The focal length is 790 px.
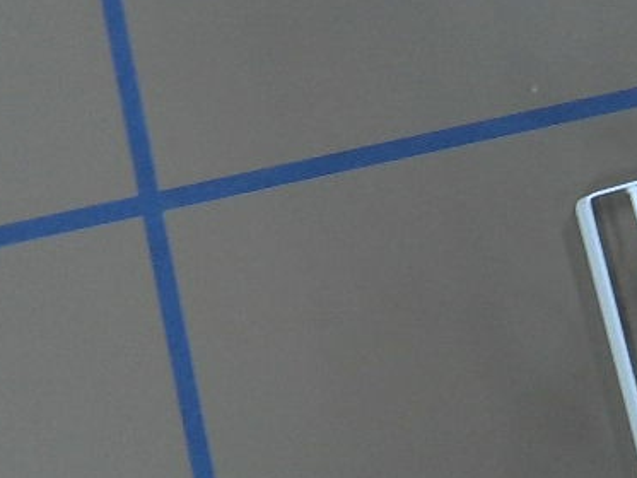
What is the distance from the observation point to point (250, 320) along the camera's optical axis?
39.1cm

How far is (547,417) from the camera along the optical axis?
0.39m

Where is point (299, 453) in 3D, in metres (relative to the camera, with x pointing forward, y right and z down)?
(0.385, -0.009, 0.105)

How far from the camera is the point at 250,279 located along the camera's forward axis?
393 millimetres

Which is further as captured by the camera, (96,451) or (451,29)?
(451,29)

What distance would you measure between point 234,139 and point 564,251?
0.576ft

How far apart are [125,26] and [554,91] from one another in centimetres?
22.0

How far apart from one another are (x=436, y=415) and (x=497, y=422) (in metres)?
0.03

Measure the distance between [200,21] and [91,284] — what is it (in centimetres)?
14.3

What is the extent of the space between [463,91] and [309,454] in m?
0.20

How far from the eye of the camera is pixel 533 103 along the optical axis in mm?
406

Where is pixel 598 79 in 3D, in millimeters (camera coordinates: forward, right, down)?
(409, 144, -82)

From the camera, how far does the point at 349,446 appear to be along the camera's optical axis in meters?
0.39

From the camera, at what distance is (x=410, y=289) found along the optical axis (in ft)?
1.29

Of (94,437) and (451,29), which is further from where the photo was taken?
(451,29)

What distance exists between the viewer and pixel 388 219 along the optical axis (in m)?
0.40

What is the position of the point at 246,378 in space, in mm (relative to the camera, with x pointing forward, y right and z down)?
(388, -35, 68)

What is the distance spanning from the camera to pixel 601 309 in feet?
1.30

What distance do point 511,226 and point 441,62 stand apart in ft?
0.30

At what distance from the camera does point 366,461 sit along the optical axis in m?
0.39
